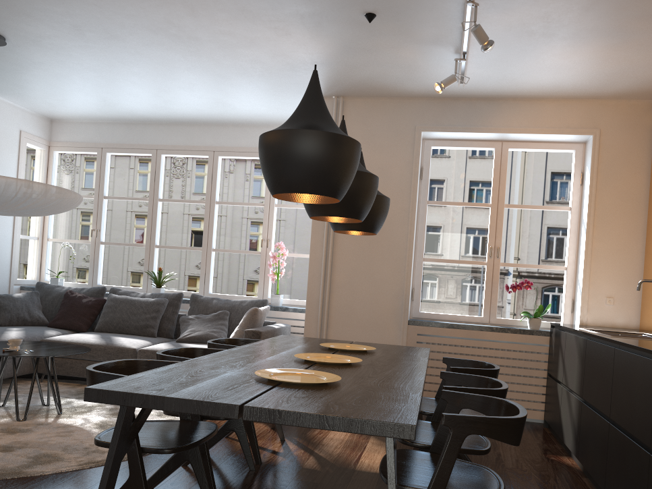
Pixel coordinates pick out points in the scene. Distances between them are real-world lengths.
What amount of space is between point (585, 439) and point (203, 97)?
443 cm

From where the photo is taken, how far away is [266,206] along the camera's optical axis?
6.59m

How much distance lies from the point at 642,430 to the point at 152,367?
2242 millimetres

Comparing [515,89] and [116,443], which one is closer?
[116,443]

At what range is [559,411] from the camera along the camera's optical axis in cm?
439

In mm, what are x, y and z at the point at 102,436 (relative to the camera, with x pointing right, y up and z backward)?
(-919, -785, -2399)

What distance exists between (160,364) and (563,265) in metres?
51.3

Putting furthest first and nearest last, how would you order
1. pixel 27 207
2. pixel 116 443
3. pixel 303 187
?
pixel 27 207 > pixel 303 187 > pixel 116 443

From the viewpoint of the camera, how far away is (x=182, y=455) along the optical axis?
269 centimetres

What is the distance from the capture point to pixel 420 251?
5533 mm

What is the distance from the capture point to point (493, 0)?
3.57 m

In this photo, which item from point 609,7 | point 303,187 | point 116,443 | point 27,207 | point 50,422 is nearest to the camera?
point 116,443

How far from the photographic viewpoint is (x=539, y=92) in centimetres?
505

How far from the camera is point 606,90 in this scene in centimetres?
489

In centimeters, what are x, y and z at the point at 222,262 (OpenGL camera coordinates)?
(-1089, -194, -6294)

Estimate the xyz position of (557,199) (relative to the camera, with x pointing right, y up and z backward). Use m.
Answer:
(19.51, 3.72, -50.69)

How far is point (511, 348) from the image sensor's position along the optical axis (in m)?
5.08

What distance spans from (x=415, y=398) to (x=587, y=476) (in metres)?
2.12

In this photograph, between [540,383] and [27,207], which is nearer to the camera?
[27,207]

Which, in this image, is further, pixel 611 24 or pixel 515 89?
pixel 515 89

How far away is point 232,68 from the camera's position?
16.4 ft

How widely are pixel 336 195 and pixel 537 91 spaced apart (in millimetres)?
3357

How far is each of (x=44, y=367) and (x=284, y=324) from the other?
2.20 m
